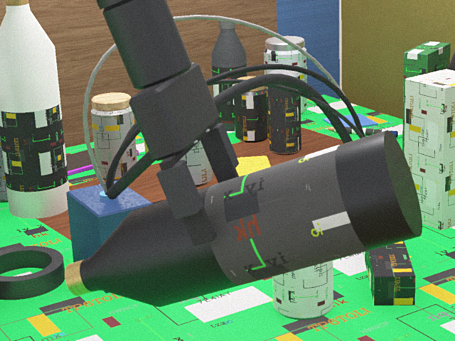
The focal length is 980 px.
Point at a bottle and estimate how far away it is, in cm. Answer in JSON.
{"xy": [261, 226], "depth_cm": 76.8}
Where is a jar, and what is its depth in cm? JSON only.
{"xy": [252, 115], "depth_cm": 165.0}
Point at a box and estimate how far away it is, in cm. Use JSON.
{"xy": [432, 144], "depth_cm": 124.8}
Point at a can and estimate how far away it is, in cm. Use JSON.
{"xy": [284, 118], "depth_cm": 157.5}
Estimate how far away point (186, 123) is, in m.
0.775
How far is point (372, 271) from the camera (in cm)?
108.2
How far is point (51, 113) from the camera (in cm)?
134.6
